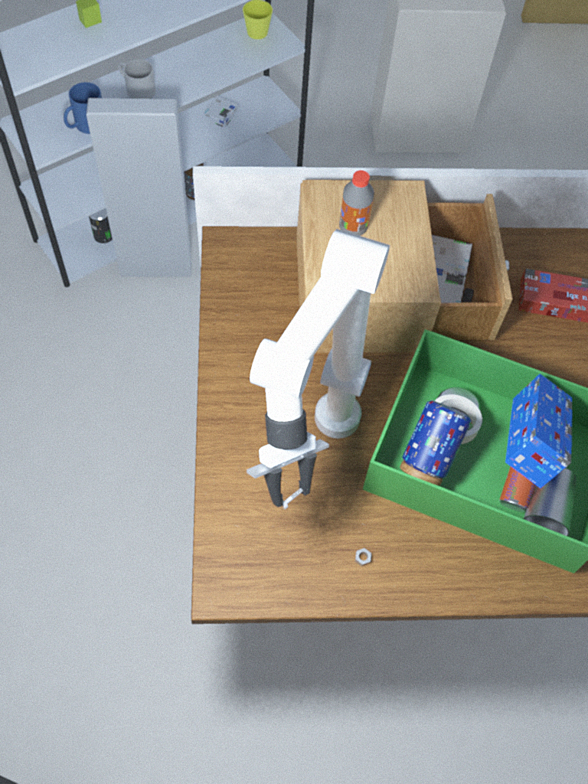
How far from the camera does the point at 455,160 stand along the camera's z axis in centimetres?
305.8

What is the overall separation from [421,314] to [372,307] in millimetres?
98

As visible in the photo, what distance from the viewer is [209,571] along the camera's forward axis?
1.53 metres

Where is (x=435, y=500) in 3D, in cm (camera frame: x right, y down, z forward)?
(24.7, 18.9, 154.1)

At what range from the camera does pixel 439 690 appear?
2179mm

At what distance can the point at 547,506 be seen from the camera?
1.52 m

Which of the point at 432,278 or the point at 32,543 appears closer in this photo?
the point at 432,278

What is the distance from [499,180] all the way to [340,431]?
633mm

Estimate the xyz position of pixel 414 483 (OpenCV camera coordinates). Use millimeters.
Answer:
(207, 157, 1519)

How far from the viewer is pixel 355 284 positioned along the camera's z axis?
112.7 centimetres

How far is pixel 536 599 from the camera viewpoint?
1.53 m

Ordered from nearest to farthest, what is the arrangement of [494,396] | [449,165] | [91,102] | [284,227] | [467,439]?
[467,439] < [494,396] < [284,227] < [91,102] < [449,165]

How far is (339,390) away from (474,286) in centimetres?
47.0

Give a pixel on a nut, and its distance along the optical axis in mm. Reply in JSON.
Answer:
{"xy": [364, 553], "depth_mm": 1555}

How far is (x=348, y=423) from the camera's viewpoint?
1.65 m

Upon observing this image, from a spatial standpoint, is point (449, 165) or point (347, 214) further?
point (449, 165)

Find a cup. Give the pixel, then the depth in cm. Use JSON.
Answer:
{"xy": [553, 503], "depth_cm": 152.0}

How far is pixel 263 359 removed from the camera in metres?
1.21

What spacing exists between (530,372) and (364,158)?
1.62 metres
